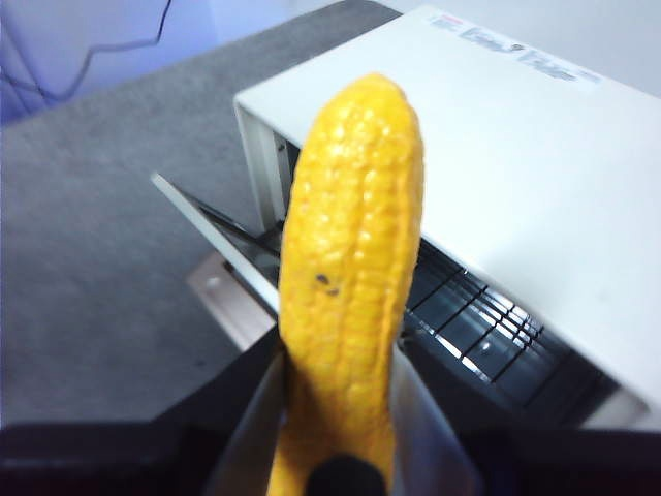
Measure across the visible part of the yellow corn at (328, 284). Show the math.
True size ~ 3.1 cm
Edges: (279, 280), (408, 292)
Apparent size = sqrt((408 - 279)**2 + (292 - 280)**2) = 130 px
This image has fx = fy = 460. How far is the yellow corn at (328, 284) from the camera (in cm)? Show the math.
Distance from the camera = focal length * true size / apparent size = 460 * 3.1 / 130 = 11.0 cm
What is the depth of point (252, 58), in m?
0.760
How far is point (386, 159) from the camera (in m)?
0.099
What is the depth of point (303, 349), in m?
0.112
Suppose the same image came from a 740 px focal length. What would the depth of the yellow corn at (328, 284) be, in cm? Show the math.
Distance from the camera = focal length * true size / apparent size = 740 * 3.1 / 130 = 17.6 cm
